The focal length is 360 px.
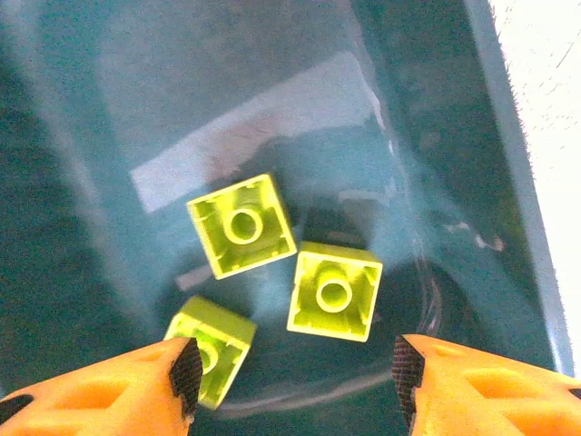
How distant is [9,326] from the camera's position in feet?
0.384

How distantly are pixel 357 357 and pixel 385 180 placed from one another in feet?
0.270

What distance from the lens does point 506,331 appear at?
0.358 feet

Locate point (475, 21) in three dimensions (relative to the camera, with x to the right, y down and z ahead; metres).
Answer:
(0.041, -0.045, 0.080)

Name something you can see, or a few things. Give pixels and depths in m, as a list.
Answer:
- teal tray [508,163]: 0.084 m

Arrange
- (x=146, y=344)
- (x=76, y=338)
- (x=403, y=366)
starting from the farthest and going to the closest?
(x=146, y=344) > (x=76, y=338) > (x=403, y=366)

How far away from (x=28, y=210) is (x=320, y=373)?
0.140m

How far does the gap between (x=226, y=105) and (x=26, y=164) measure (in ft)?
0.266

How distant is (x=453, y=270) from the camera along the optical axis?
0.137m

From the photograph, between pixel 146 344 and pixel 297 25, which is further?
pixel 146 344

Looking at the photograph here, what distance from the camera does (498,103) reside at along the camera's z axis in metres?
0.082

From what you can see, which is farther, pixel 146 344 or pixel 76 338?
pixel 146 344

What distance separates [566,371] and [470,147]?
6.4 centimetres

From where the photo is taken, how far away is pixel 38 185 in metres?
0.139

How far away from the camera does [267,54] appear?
0.473 feet

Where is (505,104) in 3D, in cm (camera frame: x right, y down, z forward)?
(5.0, -2.6, 8.2)

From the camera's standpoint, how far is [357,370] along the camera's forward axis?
165 mm

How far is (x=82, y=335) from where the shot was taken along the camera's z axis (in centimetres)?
14.2
